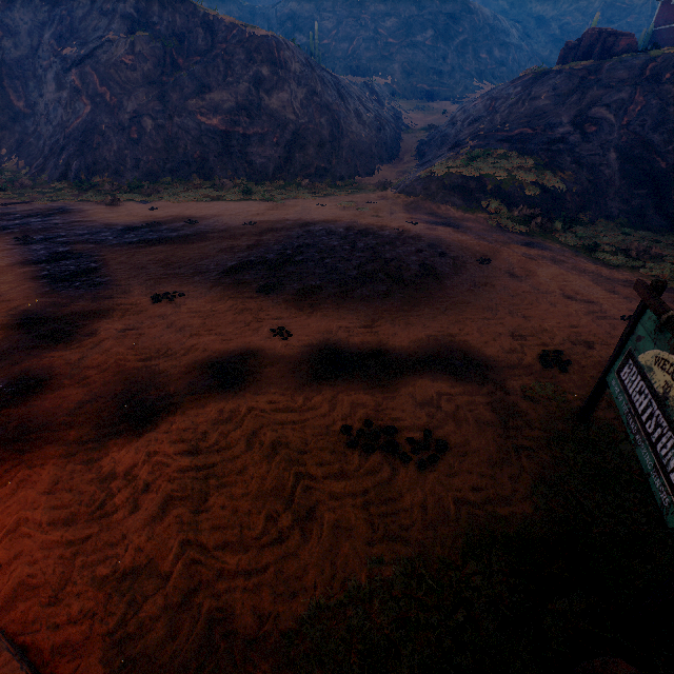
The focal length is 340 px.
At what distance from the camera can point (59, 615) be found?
3.07 meters

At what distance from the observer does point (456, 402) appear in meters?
5.60

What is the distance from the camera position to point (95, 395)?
5574 mm

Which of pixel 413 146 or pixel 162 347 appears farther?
pixel 413 146

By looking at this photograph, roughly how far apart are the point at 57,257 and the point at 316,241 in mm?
8648

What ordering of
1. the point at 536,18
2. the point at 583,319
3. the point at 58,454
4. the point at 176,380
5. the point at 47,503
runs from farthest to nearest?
the point at 536,18 > the point at 583,319 > the point at 176,380 > the point at 58,454 > the point at 47,503

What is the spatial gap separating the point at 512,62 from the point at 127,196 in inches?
2261

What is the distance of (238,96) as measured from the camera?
951 inches

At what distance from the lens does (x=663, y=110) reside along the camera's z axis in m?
18.2

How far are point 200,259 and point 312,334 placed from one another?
6.06 metres

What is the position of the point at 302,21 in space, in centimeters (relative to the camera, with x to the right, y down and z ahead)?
(-511, -4712, 5034)

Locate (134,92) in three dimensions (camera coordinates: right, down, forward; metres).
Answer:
(-14.16, -17.11, 23.55)

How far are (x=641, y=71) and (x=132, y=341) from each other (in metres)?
29.4

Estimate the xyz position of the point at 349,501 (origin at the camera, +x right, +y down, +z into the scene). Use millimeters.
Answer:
(146, 1985, 4059)

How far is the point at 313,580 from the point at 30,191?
86.2 ft

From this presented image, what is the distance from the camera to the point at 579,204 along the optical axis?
17453mm

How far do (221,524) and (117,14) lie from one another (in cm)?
3914

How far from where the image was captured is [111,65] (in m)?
24.1

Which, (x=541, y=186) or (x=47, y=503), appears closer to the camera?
(x=47, y=503)

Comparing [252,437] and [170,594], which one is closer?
[170,594]

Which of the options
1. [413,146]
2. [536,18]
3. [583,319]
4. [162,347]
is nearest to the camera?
[162,347]

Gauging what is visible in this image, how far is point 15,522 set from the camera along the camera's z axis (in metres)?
3.79

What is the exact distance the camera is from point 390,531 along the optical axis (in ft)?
12.5
